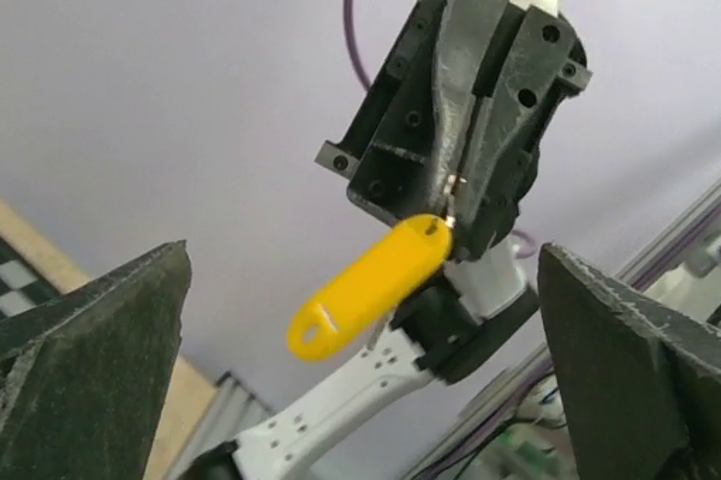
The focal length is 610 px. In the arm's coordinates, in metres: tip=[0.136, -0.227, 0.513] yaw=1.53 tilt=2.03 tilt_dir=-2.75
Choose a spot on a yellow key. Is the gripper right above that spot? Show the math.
Yellow key: at (400, 263)
Where the gripper would land: (332, 288)
Gap right in the picture ≈ 0.009 m
Gap up in the picture ≈ 0.004 m
Picture right, in the arm's axes = (cos(yaw), sin(yaw)) = (cos(1.53), sin(1.53)) = (0.041, 0.999)
Picture up, in the arm's axes = (-sin(yaw), cos(yaw)) = (-0.999, 0.041)
Move = gap right · picture right + gap up · picture up = 0.009 · (0.041, 0.999) + 0.004 · (-0.999, 0.041) = (-0.004, 0.009) m
Target = tip + move = (0.136, -0.227) + (-0.004, 0.009) = (0.132, -0.218) m
Length of the move = √((-0.004)² + 0.009²) = 0.010 m
Lined up (within 0.02 m)? 0.010 < 0.02, so yes
